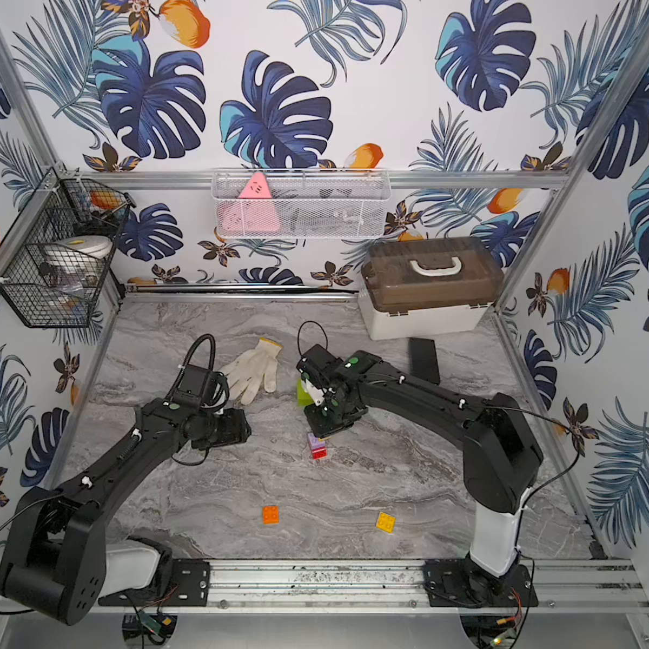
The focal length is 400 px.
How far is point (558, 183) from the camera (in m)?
0.954
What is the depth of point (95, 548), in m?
0.434
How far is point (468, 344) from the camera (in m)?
1.134
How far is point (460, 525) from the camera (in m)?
0.834
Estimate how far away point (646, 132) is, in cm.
75.6
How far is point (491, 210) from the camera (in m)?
1.035
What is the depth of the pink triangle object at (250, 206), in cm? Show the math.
Real size ≈ 11.9 cm
Edge pixels: (250, 179), (250, 234)
Apparent size = 234 - 179 = 55 px
Depth = focal length * real size / apparent size = 400 * 11.9 / 55 = 86.5 cm
